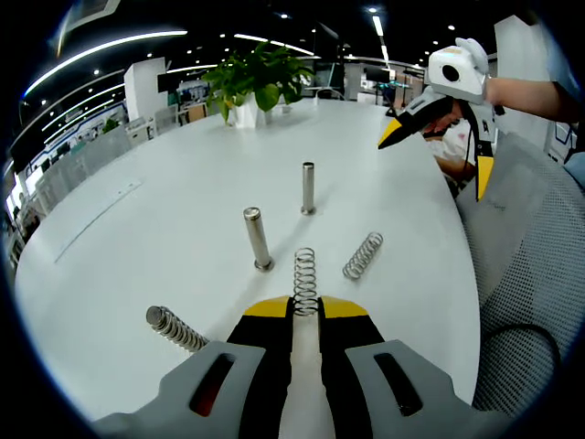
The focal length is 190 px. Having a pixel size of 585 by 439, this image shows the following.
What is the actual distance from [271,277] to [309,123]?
23.88 inches

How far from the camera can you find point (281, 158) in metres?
0.357

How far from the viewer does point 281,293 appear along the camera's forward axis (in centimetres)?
14.3

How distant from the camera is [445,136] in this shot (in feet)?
2.631

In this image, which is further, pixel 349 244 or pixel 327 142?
pixel 327 142

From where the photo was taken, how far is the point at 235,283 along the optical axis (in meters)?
0.148

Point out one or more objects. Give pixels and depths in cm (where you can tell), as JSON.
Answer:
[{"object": "spring", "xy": [304, 279]}, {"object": "potted plant", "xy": [256, 77], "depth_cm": 44.5}]

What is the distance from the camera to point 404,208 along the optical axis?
22.8 centimetres

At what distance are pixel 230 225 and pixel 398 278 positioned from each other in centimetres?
18.0

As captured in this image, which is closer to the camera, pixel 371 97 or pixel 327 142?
pixel 327 142

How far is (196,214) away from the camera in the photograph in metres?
0.224

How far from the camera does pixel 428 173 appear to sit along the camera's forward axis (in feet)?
1.034

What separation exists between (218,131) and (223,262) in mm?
599

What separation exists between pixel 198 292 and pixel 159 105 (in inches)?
197.92

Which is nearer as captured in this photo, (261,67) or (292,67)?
(261,67)

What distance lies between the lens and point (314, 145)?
0.416 metres

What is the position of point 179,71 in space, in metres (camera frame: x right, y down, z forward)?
(-3.560, -4.217, 3.720)

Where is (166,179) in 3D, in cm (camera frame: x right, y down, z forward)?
(-26.3, -6.8, 31.4)
